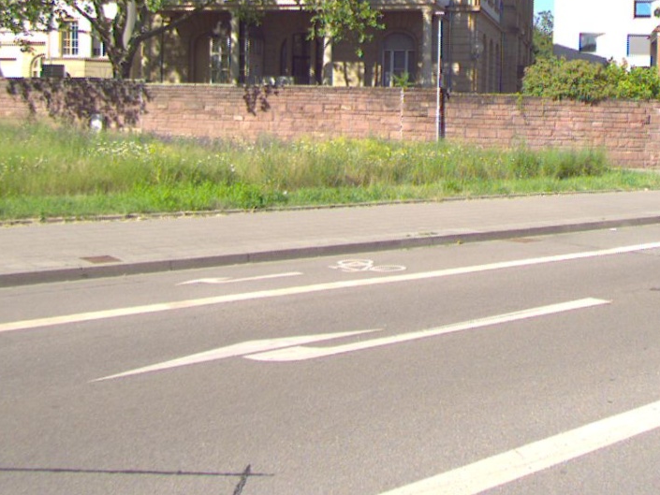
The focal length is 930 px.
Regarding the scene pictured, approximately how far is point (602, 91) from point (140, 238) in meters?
22.1

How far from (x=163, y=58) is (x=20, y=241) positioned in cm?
3649

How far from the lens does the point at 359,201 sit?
51.0 feet

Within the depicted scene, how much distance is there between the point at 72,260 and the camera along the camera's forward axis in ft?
31.5

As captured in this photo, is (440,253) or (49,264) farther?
(440,253)

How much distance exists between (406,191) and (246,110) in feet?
50.5

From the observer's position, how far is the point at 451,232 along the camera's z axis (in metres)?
12.8

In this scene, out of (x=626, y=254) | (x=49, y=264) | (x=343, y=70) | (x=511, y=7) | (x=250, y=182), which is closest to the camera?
(x=49, y=264)

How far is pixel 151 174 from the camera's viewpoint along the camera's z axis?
1507cm

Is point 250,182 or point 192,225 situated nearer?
point 192,225

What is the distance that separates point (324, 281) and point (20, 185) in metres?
6.44

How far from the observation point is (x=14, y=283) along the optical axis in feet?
29.4

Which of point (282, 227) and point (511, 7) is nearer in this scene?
point (282, 227)

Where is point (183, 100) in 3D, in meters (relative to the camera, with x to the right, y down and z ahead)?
(-5.04, -4.85, 31.62)

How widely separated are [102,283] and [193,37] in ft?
124

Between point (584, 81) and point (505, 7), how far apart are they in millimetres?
23462

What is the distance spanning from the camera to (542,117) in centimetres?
2959

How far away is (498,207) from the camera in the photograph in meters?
15.8

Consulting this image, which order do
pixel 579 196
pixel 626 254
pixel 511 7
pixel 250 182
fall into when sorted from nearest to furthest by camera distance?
1. pixel 626 254
2. pixel 250 182
3. pixel 579 196
4. pixel 511 7

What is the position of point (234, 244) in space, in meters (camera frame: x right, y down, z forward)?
(-1.10, -0.04, 10.88)

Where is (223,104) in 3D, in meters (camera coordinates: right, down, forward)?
(-3.61, -4.66, 31.19)

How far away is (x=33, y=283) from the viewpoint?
9077 millimetres

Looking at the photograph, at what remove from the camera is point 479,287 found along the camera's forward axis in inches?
358
